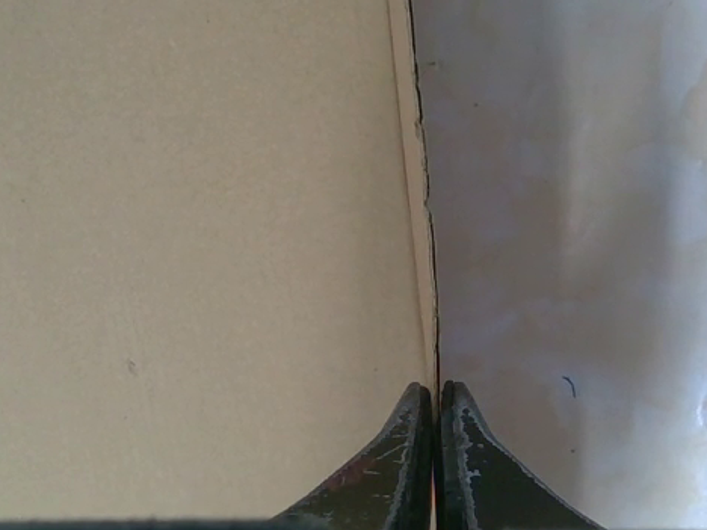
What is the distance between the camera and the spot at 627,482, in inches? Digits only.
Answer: 6.5
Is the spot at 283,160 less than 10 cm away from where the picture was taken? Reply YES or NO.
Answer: NO
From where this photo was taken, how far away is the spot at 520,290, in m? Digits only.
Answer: 0.171
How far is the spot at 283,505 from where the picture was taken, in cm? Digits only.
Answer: 21.2
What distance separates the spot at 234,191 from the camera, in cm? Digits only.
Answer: 19.5
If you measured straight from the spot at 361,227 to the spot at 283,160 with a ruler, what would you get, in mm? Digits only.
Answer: 29
